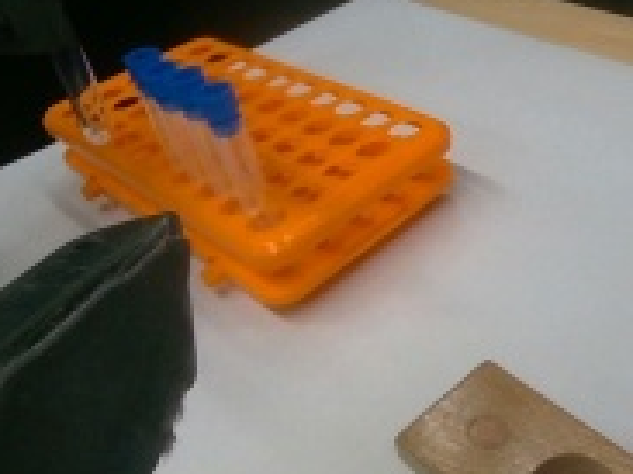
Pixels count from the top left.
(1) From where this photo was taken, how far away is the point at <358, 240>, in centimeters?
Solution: Approximately 36.9 cm.
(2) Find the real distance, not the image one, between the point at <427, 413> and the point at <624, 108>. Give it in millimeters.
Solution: Approximately 310 mm.
